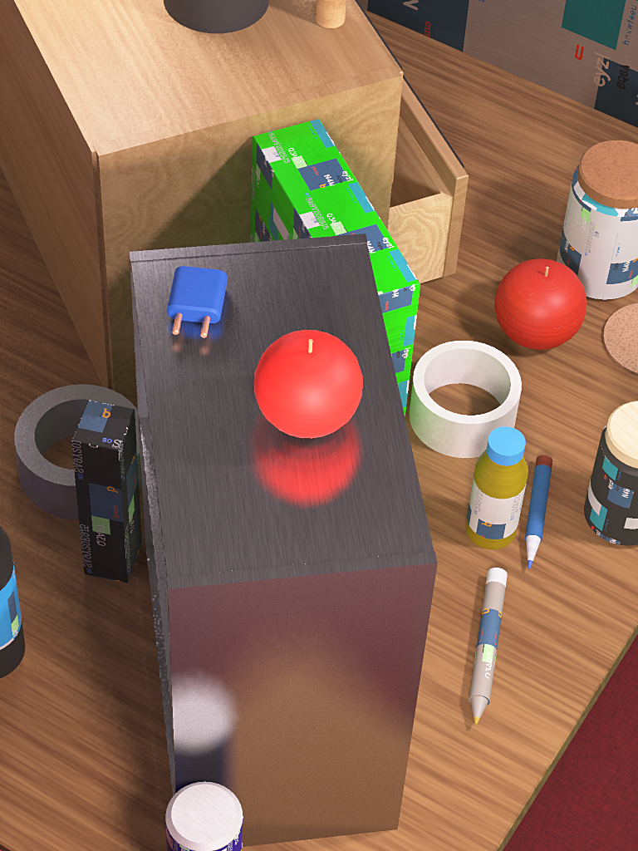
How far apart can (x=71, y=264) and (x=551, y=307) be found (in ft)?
1.396

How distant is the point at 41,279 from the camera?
183.9cm

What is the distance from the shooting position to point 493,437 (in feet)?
5.208

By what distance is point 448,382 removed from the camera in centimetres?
177.6

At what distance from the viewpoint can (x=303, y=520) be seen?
4.067 feet

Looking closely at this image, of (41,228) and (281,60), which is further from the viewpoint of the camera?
(41,228)

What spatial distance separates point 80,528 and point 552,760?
1.367 ft

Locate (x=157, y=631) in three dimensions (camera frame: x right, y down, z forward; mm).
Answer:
(-130, 166, 1593)

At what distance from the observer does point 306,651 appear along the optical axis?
1.283 metres

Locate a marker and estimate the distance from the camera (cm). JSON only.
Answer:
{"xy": [488, 641], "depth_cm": 158.9}

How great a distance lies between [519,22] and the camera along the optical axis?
1.991m

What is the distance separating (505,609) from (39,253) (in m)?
0.570

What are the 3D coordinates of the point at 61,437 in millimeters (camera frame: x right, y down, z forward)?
(-224, 10, 1721)

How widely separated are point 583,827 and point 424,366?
700 mm

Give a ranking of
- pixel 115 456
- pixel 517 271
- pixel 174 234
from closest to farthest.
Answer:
pixel 115 456, pixel 174 234, pixel 517 271

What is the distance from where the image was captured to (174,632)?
4.073ft

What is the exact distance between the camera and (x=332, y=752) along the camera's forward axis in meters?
1.393

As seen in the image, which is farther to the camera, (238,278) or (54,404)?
(54,404)
